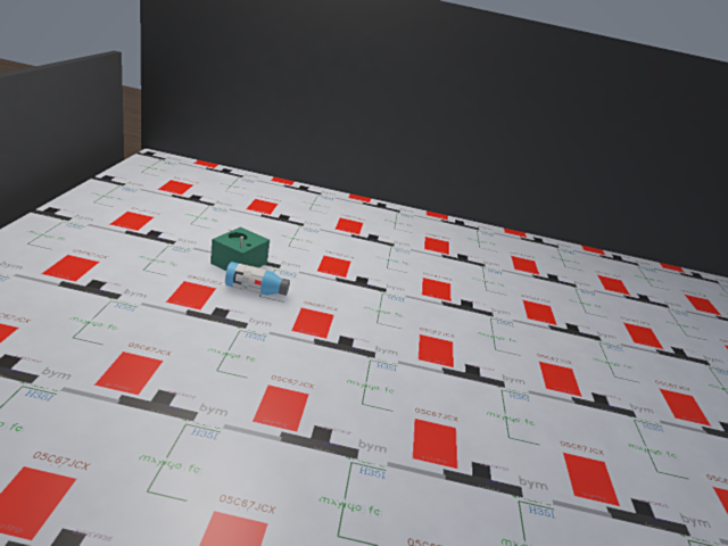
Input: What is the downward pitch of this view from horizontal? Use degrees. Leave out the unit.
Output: 28
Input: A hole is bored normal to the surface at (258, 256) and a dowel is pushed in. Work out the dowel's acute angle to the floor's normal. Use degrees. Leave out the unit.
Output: 90
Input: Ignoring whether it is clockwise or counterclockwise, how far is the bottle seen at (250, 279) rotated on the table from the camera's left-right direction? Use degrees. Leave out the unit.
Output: 8
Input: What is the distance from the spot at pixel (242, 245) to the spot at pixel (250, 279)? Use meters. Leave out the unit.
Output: 0.093
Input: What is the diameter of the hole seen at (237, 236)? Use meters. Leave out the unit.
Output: 0.038
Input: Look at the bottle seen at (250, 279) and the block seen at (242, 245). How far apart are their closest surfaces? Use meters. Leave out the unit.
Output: 0.008
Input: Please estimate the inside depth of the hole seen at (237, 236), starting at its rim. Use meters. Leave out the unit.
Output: 0.012
